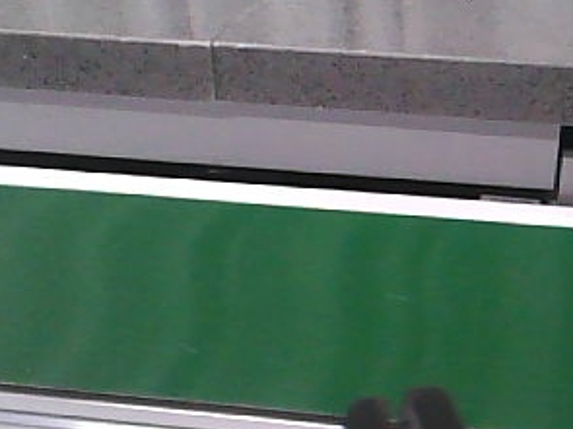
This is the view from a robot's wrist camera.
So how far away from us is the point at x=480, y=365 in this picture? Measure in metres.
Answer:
0.331 m
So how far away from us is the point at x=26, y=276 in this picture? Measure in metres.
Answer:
0.399 m
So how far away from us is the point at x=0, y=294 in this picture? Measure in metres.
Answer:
0.387 m
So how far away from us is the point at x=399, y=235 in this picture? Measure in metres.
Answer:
0.419 m
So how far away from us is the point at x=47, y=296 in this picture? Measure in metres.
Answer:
0.384 m
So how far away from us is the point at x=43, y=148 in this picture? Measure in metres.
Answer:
0.677 m
